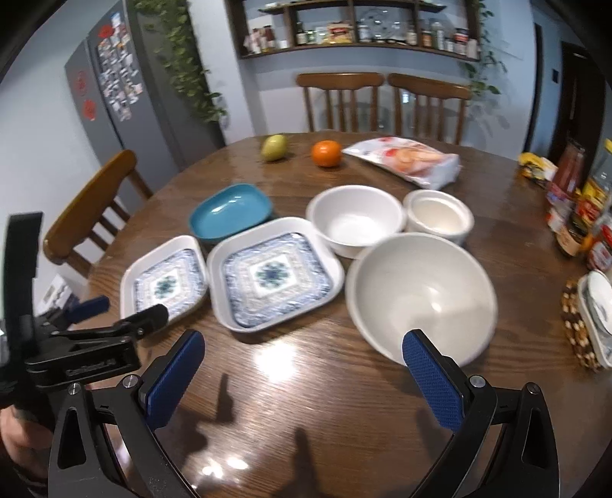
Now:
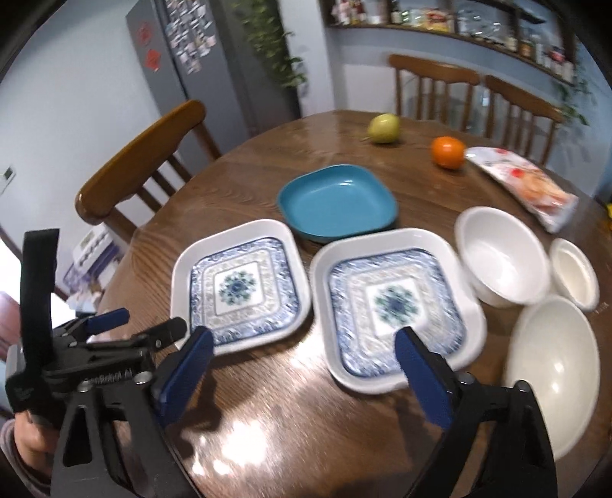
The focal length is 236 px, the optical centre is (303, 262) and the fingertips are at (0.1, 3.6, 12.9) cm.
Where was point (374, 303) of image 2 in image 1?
[255, 276]
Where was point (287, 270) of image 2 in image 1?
[197, 268]
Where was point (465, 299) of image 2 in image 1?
[327, 258]
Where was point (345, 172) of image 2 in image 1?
[237, 190]
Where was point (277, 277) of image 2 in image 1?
[190, 274]
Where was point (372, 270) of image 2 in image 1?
[254, 255]
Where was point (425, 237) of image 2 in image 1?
[292, 222]
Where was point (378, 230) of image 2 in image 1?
[255, 225]
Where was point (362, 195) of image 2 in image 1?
[247, 204]
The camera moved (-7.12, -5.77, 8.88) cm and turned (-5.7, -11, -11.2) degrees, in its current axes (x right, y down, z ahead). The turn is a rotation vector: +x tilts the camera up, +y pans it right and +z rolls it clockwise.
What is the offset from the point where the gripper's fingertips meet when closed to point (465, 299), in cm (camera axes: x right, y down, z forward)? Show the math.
Same point in image 1: (327, 258)
Lens distortion: too large to triangulate
Estimated depth ≈ 19.1 cm
Right of the camera ≈ 16.0 cm
Down from the camera ≈ 3.6 cm
Offset = (right, down, depth) - fingertips = (16.0, 3.6, 19.1) - (0.1, 3.6, 12.9) = (15.9, 0.0, 6.2) cm
Between the fingers? no
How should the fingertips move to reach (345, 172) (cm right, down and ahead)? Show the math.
Same point in image 1: (237, 190)
Lens distortion: too large to triangulate
Estimated depth ≈ 31.6 cm
Right of the camera ≈ 6.0 cm
Down from the camera ≈ -12.7 cm
Offset = (right, down, depth) - fingertips = (6.0, -12.7, 31.6) - (0.1, 3.6, 12.9) = (5.9, -16.3, 18.7) cm
Between the fingers? no
